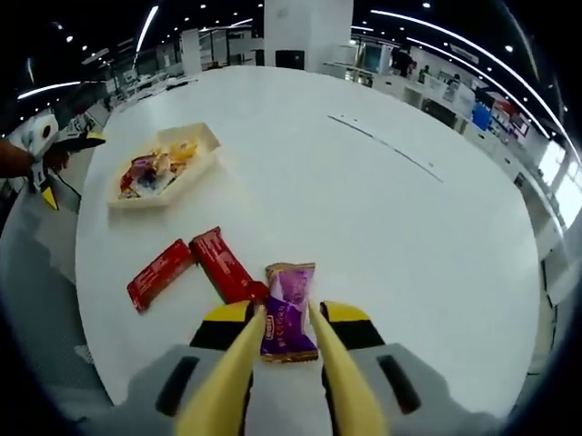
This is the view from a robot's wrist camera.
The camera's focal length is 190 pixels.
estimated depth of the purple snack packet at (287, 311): 5.2 inches
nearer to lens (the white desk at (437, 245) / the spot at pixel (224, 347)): the spot at pixel (224, 347)
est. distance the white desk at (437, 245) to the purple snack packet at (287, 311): 7.9 inches
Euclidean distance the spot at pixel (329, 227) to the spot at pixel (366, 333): 5.5 inches
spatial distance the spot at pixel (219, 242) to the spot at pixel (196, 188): 4.2 inches
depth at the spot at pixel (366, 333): 2.7 inches
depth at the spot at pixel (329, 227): 7.9 inches
